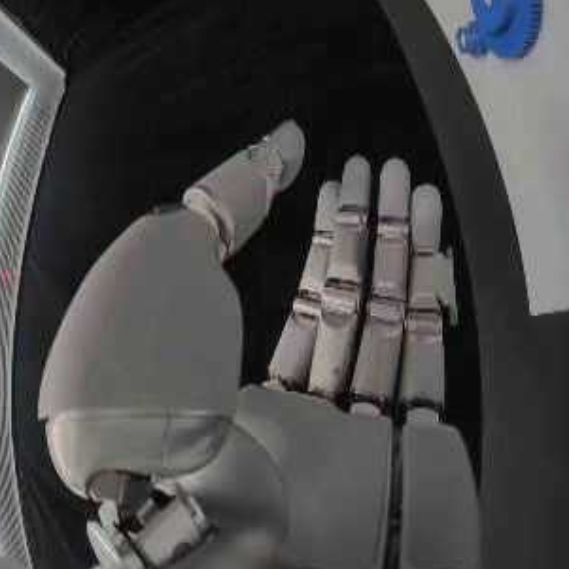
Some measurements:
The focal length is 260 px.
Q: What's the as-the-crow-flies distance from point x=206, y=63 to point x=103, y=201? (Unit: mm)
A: 527mm
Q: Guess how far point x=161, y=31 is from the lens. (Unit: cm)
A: 79cm
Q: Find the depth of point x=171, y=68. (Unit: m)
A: 0.73m
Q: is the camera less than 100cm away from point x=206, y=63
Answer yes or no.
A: yes
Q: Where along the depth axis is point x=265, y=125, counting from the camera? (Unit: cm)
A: 61cm
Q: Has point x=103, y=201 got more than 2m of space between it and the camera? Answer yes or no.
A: no
